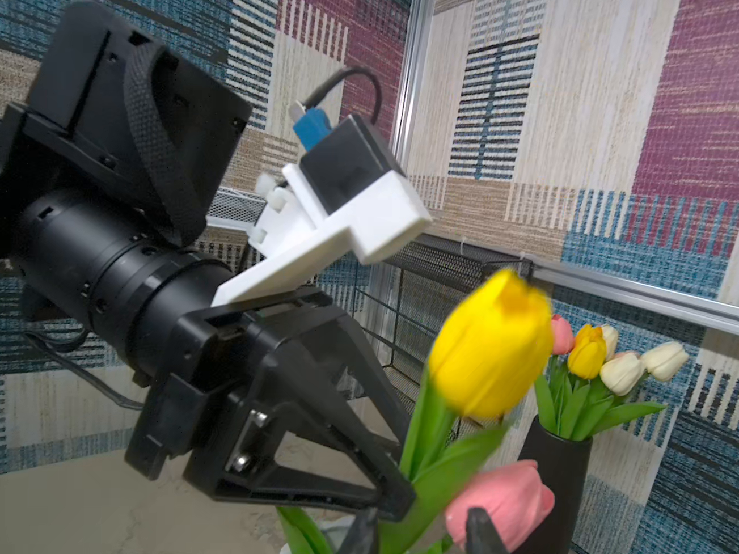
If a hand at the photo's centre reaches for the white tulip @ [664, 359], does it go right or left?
right
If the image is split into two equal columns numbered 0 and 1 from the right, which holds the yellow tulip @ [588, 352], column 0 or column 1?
column 0
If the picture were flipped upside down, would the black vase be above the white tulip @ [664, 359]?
yes
